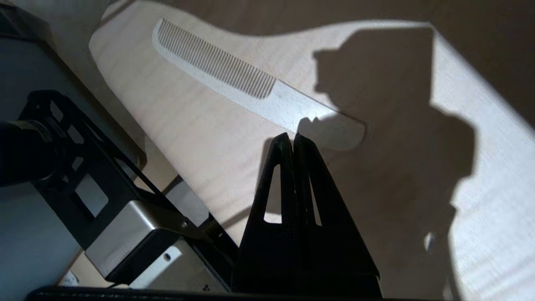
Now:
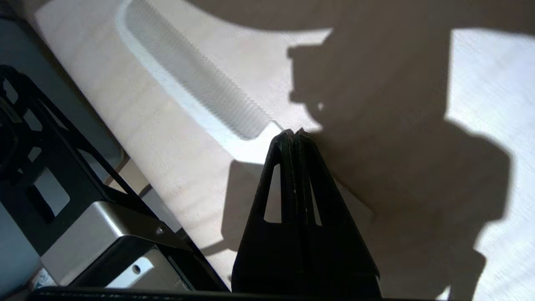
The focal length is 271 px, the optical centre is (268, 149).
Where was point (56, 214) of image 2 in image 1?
[95, 214]
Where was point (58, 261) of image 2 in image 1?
[101, 252]
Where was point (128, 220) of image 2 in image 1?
[158, 215]
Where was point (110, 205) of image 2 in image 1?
[143, 204]
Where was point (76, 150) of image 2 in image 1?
[112, 158]
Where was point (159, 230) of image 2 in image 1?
[184, 224]
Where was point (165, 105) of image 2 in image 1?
[196, 120]
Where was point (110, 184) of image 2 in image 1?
[141, 186]
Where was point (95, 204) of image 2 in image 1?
[130, 203]
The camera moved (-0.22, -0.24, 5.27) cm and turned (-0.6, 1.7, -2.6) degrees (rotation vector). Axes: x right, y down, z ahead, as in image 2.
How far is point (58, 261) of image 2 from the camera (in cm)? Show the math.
In image 1: (101, 252)
Lens distortion: small
With the camera's turn undone = (101, 252) rotated by (0.6, -1.7, 2.6) degrees = (86, 243)
Disparity in x = 86 - 58 = 28 px
Pixels from centre = 86 - 268 = -182 px
Depth = (focal length * move right - pixels from centre * move ahead) / disparity = (271 * (-0.22) - (-182) * 5.27) / 28 = (-59.62 - (-959.14)) / 28 = 899.52 / 28 = 32.1 cm
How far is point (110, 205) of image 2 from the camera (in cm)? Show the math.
In image 1: (143, 204)
Lens distortion: small
With the camera's turn undone = (143, 204) rotated by (0.6, -1.7, 2.6) degrees = (131, 196)
Disparity in x = 131 - 110 = 21 px
Pixels from centre = 131 - 268 = -137 px
Depth = (focal length * move right - pixels from centre * move ahead) / disparity = (271 * (-0.22) - (-137) * 5.27) / 21 = (-59.62 - (-721.99)) / 21 = 662.37 / 21 = 31.5 cm
